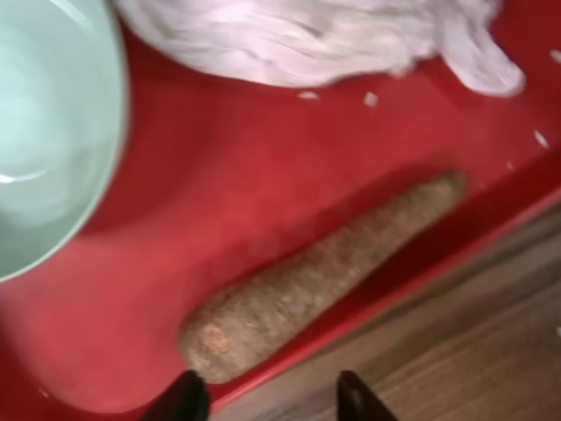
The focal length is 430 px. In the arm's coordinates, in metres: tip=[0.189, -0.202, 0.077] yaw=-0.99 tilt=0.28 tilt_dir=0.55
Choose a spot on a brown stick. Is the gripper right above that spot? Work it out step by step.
Brown stick: pixel (249, 319)
Where the gripper would land: (268, 308)
Offset right in the picture ≈ -0.007 m
Offset up in the picture ≈ -0.004 m
Picture right, in the arm's axes = (cos(yaw), sin(yaw)) = (cos(-0.99), sin(-0.99)) = (0.549, -0.836)
Picture up, in the arm's axes = (-sin(yaw), cos(yaw)) = (0.836, 0.549)
Move = offset right × picture right + offset up × picture up = -0.007 × (0.549, -0.836) + (-0.004) × (0.836, 0.549) = (-0.007, 0.004) m
Target = tip + move = (0.189, -0.202) + (-0.007, 0.004) = (0.182, -0.198) m
Distance to move = √((-0.007)² + 0.004²) = 0.008 m
Lined up (within 0.02 m)? 0.008 < 0.02, so yes
